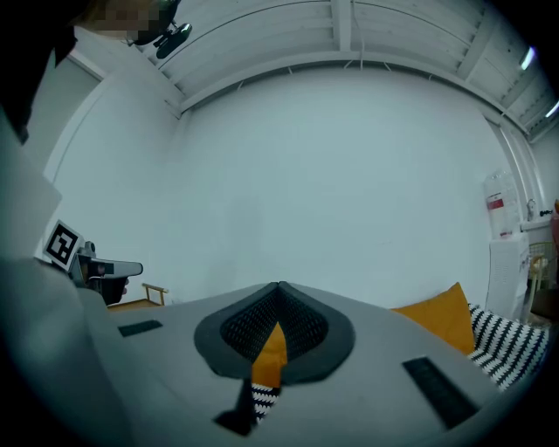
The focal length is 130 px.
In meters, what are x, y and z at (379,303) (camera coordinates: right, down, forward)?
(0.489, 0.415, 0.502)

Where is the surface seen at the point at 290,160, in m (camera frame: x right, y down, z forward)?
(0.056, -0.353, 0.741)

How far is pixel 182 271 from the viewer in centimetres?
81.8

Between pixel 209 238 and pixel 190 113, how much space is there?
155.6 cm

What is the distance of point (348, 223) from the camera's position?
60.9 centimetres

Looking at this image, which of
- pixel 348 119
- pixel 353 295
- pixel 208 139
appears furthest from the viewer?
pixel 208 139

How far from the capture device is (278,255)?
670mm

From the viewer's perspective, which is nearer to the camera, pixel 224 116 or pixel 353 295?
pixel 353 295

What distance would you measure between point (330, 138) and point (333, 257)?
686 mm

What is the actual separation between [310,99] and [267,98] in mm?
378

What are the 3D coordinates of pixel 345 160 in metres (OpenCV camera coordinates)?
(0.359, -0.333, 0.658)

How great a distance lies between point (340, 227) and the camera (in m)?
0.62

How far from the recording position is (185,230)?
865 mm

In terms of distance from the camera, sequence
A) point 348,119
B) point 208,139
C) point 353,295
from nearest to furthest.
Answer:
point 353,295 → point 348,119 → point 208,139

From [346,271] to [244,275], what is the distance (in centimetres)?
53.8

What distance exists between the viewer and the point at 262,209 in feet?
2.41

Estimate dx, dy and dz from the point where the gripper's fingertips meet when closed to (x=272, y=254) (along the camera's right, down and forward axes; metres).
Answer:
(-0.035, 0.128, 0.571)

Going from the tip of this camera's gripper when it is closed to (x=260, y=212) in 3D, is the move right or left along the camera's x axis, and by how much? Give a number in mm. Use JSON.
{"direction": "left", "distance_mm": 106}

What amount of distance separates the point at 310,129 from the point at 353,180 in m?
0.43

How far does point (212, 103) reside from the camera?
1111mm

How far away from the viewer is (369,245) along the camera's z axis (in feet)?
1.86

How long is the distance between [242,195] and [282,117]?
644mm

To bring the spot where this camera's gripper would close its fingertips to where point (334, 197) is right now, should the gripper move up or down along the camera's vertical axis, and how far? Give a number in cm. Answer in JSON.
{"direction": "up", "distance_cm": 16.7}

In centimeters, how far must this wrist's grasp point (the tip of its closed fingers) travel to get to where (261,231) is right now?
61.4

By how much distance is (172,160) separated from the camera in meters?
1.08
